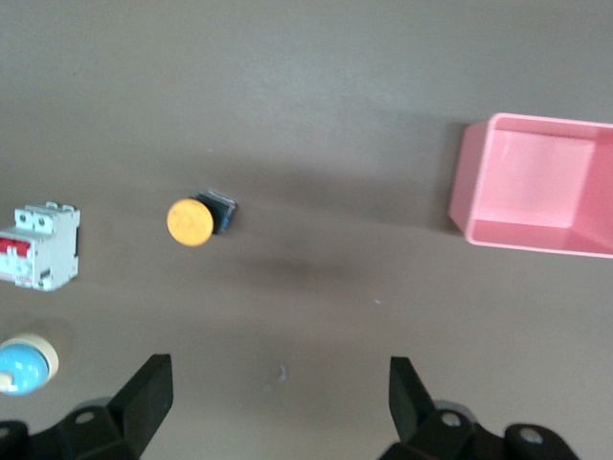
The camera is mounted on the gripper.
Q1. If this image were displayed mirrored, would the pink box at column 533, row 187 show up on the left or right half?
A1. left

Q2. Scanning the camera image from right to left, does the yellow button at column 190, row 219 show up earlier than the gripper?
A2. no

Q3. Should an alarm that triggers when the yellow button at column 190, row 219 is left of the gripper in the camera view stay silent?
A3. no

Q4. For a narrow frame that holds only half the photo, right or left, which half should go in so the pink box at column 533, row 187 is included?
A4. right

